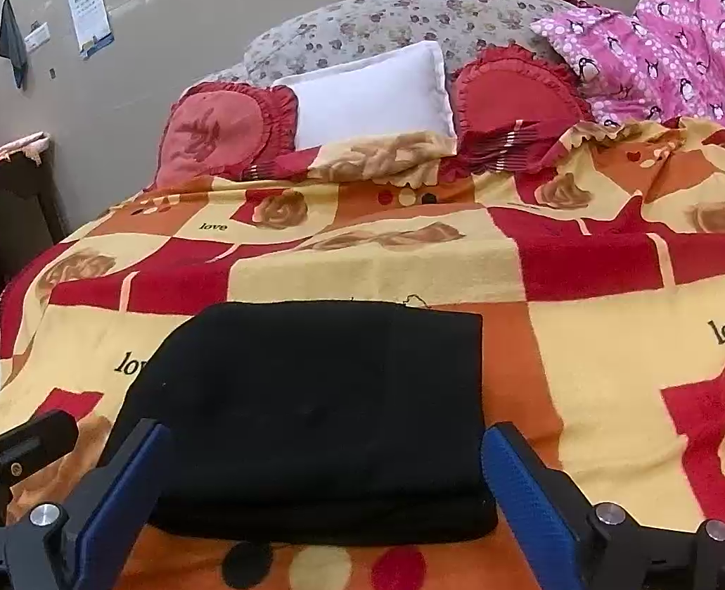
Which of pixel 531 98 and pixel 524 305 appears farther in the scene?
pixel 531 98

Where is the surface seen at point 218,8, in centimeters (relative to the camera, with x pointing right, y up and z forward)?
(-44.1, 93.3, 111.8)

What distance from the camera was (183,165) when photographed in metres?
0.92

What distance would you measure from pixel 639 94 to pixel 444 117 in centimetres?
47.3

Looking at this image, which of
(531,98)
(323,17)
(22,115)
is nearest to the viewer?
(531,98)

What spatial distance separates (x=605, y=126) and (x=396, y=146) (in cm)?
44.5

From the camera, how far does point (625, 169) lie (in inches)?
25.75

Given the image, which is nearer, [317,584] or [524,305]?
[317,584]

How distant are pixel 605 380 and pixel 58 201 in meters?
2.12

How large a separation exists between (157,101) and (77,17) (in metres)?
0.58

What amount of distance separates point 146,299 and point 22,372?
0.18m

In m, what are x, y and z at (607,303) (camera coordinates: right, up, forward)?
(0.194, -0.006, 0.303)

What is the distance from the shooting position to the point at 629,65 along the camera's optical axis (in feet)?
2.38

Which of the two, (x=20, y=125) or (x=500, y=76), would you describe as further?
(x=20, y=125)

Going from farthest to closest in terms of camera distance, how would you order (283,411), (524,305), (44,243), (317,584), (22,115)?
(44,243)
(22,115)
(524,305)
(283,411)
(317,584)

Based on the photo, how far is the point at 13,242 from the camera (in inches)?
69.85

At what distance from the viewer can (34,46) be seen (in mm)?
1237

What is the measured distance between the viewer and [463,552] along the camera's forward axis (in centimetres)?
17.8

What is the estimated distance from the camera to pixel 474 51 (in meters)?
0.83

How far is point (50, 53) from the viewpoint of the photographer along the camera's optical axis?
1255 mm

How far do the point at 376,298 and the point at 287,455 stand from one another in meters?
0.17

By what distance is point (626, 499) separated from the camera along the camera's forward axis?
0.18 m

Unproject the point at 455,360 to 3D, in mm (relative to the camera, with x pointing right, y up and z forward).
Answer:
(49, -34, 220)
